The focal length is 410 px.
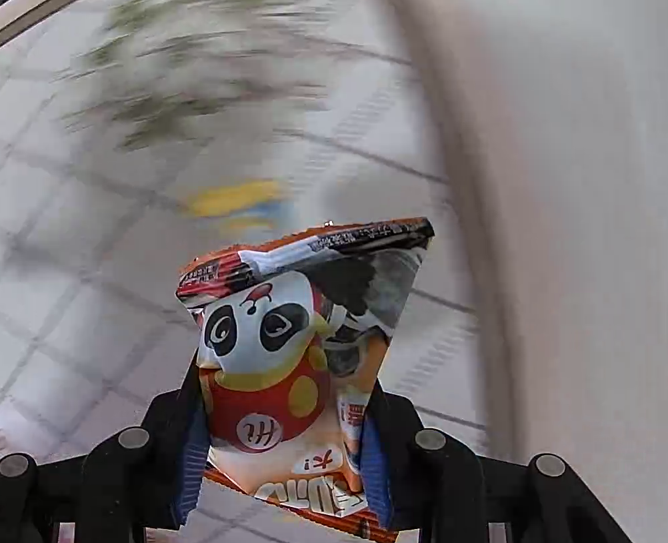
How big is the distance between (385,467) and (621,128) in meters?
0.241

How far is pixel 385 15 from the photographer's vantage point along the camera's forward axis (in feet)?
0.641

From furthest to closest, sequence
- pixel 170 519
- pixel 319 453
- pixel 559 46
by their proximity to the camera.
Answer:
pixel 559 46 > pixel 319 453 > pixel 170 519

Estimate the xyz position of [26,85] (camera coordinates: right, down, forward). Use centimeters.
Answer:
(-20.7, -12.8, 20.1)

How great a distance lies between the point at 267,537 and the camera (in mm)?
211

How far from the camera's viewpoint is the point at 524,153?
0.198 meters

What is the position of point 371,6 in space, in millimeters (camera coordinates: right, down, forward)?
(26, -147, 195)

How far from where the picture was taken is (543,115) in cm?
19.7

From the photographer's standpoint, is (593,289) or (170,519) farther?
(593,289)

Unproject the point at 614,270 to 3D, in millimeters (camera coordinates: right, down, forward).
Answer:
(165, 1, 200)

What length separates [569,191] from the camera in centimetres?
19.8

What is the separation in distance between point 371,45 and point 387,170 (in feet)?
0.232

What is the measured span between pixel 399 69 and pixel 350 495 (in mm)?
195

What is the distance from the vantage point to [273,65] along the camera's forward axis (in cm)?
19.9

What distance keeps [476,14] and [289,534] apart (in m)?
0.324

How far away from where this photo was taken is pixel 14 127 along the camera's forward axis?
0.666ft

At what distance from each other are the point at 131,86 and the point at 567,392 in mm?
308

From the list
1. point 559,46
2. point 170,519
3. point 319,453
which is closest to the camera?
point 170,519

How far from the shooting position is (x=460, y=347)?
203 mm

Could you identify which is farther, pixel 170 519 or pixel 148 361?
pixel 148 361

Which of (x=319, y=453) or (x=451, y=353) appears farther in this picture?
(x=451, y=353)

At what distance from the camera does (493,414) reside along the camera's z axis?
20.4 cm

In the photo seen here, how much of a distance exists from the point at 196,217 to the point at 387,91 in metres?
0.120
